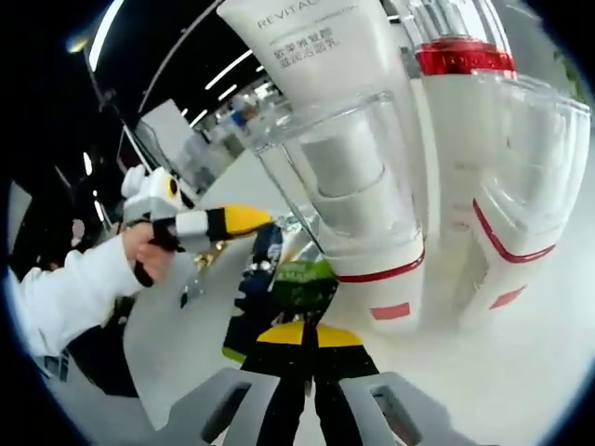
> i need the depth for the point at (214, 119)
133.6 in.
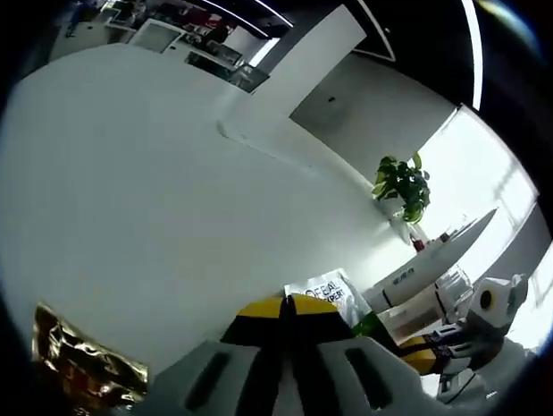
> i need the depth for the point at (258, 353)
2.2 in.
